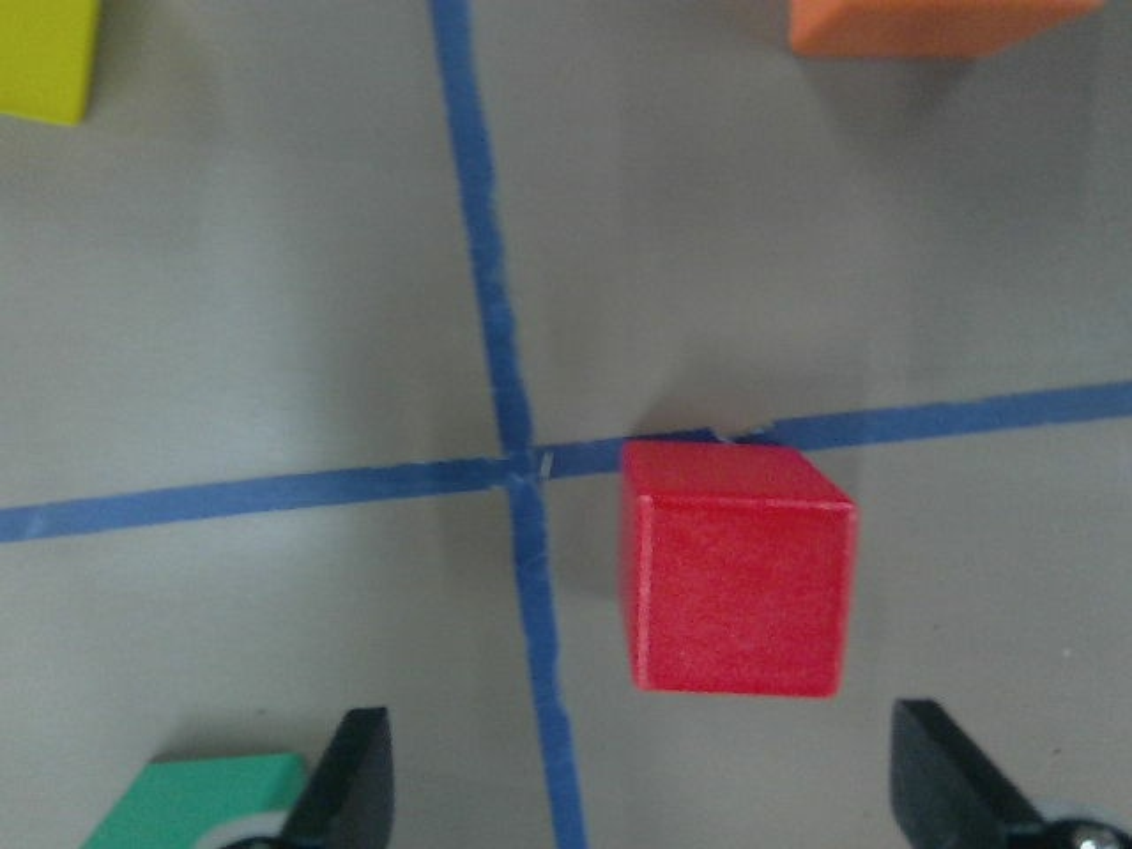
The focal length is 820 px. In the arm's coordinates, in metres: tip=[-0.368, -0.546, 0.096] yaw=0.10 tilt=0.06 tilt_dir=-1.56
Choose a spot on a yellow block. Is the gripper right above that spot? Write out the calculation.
Yellow block: pixel (45, 34)
Spot straight below the gripper: (621, 614)
Offset right in the image ≈ -0.149 m
Offset up in the image ≈ 0.153 m
Image right, in the arm's axes = (cos(yaw), sin(yaw)) = (cos(0.10), sin(0.10)) = (0.995, 0.100)
Image up, in the arm's axes = (-sin(yaw), cos(yaw)) = (-0.100, 0.995)
Move = offset right × image right + offset up × image up = -0.149 × (0.995, 0.100) + 0.153 × (-0.100, 0.995) = (-0.164, 0.137) m
New position = tip + move = (-0.368, -0.546) + (-0.164, 0.137) = (-0.532, -0.409) m
Length of the move = √((-0.164)² + 0.137²) = 0.214 m
Lined up (within 0.02 m)? 0.214 ≥ 0.02, so no
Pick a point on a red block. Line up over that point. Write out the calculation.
Red block: pixel (736, 531)
Spot straight below the gripper: (621, 614)
Offset right in the image ≈ 0.028 m
Offset up in the image ≈ 0.024 m
Image right, in the arm's axes = (cos(yaw), sin(yaw)) = (cos(0.10), sin(0.10)) = (0.995, 0.100)
Image up, in the arm's axes = (-sin(yaw), cos(yaw)) = (-0.100, 0.995)
Move = offset right × image right + offset up × image up = 0.028 × (0.995, 0.100) + 0.024 × (-0.100, 0.995) = (0.025, 0.027) m
New position = tip + move = (-0.368, -0.546) + (0.025, 0.027) = (-0.343, -0.519) m
Length of the move = √(0.025² + 0.027²) = 0.037 m
Lined up before moving (within 0.02 m)? 0.037 ≥ 0.02, so no
